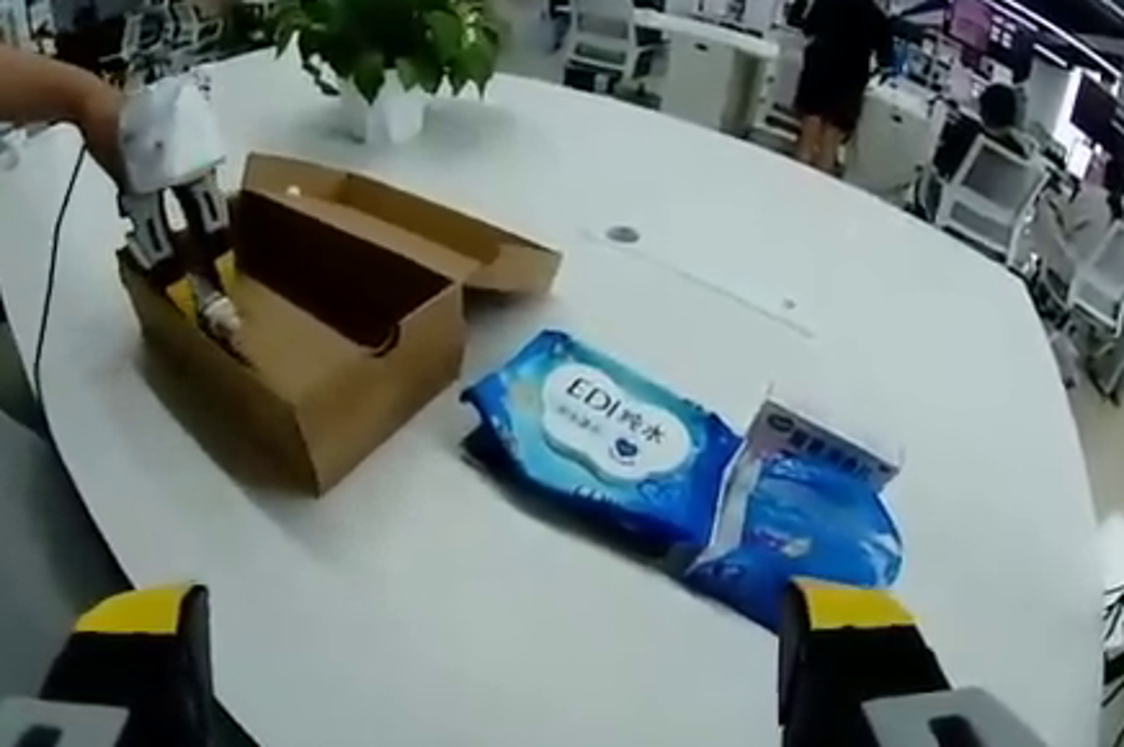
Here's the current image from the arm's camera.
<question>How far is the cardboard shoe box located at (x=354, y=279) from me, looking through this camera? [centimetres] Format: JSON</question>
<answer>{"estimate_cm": 45}</answer>
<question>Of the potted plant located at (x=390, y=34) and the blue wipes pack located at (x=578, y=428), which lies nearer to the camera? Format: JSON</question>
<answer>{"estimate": "blue wipes pack"}</answer>
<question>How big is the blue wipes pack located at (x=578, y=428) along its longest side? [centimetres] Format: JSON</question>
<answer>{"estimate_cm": 17}</answer>
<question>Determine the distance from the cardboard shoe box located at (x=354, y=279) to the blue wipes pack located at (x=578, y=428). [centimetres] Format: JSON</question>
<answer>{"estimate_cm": 23}</answer>
